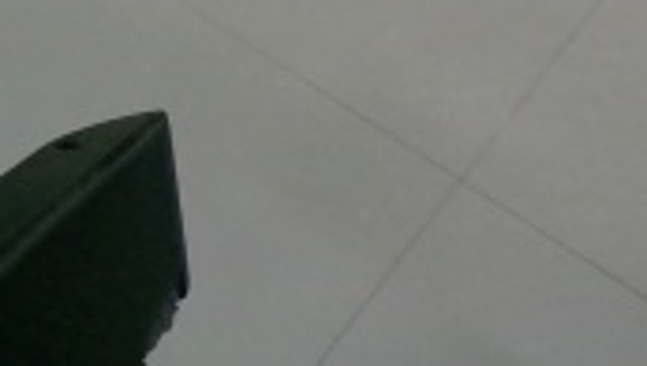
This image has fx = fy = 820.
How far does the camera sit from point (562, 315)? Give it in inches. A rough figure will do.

Around 7in.

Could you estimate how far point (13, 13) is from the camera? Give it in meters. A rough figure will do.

Maybe 0.26m.

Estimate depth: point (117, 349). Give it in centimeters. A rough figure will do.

Its depth is about 9cm.

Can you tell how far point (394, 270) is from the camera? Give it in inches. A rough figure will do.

Around 8in.

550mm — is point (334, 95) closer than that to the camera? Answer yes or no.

Yes

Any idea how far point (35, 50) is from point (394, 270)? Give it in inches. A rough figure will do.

About 5in, straight-line.

